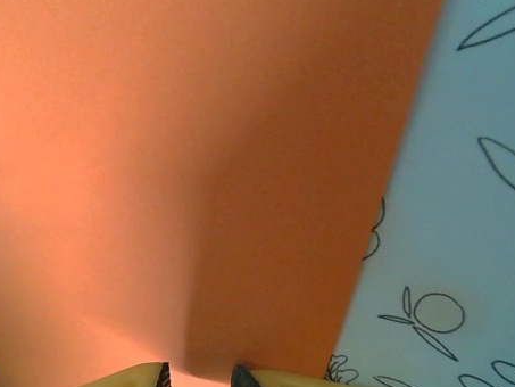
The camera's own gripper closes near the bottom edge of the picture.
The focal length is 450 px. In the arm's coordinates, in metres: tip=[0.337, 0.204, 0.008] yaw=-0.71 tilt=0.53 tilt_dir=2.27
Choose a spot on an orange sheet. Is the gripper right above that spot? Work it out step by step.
Orange sheet: at (183, 109)
Where the gripper would land: (214, 379)
Error right in the image ~ -0.005 m
Error up in the image ~ 0.056 m
Image right, in the arm's axes = (cos(yaw), sin(yaw)) = (cos(-0.71), sin(-0.71)) = (0.758, -0.652)
Image up, in the arm's axes = (-sin(yaw), cos(yaw)) = (0.652, 0.758)
Move = error right * image right + error up * image up = -0.005 * (0.758, -0.652) + 0.056 * (0.652, 0.758) = (0.033, 0.046) m
Goal = tip + move = (0.337, 0.204) + (0.033, 0.046) = (0.370, 0.250) m
Length of the move = sqrt(0.033**2 + 0.046**2) = 0.057 m
Lined up (within 0.02 m)? 0.057 >= 0.02, so no
